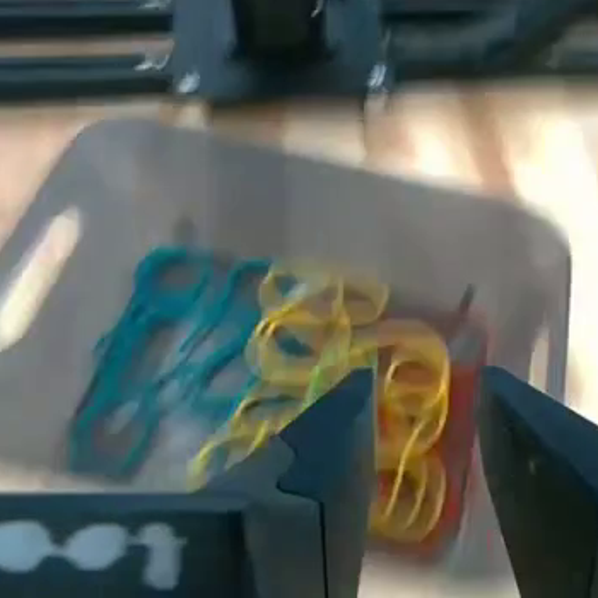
image from the wrist: is it up or down to get on the grey translucent bin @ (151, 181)
Up
Does the TCP fall short of the grey translucent bin after 10 centimetres along its heading? (yes/no)
Yes
Which way should the end effector shift to line up with the grey translucent bin, left or right?
Left
